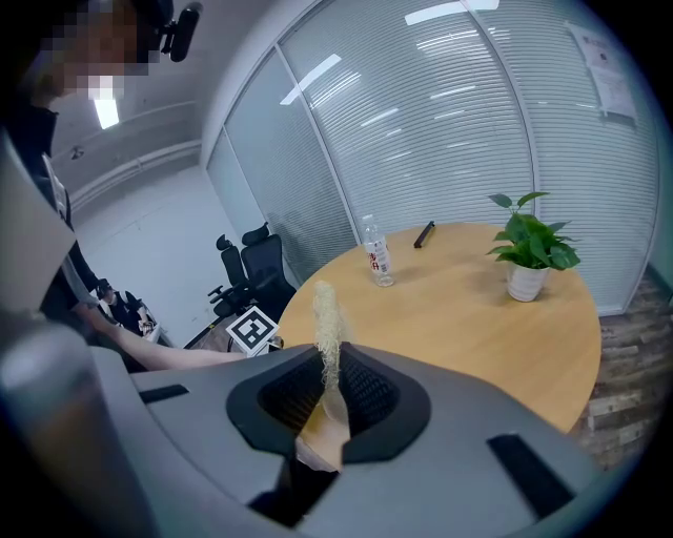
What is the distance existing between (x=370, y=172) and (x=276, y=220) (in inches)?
46.94

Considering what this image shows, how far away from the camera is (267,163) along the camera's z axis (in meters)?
1.279

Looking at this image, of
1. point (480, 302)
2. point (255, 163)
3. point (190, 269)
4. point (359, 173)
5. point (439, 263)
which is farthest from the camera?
point (190, 269)

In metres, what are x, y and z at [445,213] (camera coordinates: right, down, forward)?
(0.573, -0.272, 0.724)

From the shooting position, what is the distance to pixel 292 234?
5.304ft

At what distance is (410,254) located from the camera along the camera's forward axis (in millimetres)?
603

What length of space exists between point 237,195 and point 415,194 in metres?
2.160

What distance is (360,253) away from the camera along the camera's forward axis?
0.812 metres

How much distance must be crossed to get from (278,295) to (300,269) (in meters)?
0.655

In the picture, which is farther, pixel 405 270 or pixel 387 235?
pixel 387 235

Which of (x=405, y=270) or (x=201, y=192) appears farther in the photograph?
(x=201, y=192)

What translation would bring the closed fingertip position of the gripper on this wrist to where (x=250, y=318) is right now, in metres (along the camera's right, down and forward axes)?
(-0.137, 0.037, 0.131)

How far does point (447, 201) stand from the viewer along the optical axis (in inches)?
27.07

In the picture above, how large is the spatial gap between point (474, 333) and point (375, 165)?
2.981ft

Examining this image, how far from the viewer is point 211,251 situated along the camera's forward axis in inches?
87.94

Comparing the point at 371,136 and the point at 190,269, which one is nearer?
the point at 371,136

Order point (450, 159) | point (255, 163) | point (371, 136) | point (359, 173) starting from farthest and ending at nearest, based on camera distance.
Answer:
1. point (255, 163)
2. point (359, 173)
3. point (371, 136)
4. point (450, 159)

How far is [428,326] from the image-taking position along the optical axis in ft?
1.006

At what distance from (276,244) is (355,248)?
804mm

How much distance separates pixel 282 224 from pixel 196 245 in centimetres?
173.9

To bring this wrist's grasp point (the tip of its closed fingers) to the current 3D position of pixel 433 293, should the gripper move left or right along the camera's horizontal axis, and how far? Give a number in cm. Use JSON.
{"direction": "right", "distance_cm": 26.2}

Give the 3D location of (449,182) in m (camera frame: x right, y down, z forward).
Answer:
(0.556, -0.411, 0.636)

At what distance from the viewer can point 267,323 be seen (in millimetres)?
239

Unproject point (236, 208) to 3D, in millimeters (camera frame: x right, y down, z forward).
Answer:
(-1492, -834, 2034)

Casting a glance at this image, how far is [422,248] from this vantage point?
606 mm

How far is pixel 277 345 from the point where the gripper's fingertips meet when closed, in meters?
0.199

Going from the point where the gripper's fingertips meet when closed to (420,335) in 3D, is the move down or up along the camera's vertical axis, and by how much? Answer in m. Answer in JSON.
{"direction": "down", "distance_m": 0.097}
